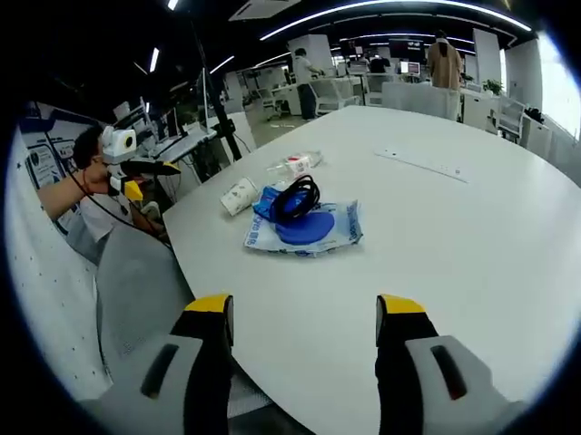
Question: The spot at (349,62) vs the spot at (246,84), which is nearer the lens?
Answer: spot at (349,62)

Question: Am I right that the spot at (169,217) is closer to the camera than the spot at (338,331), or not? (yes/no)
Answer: no

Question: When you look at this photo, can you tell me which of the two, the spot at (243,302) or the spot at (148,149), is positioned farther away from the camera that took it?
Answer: spot at (148,149)

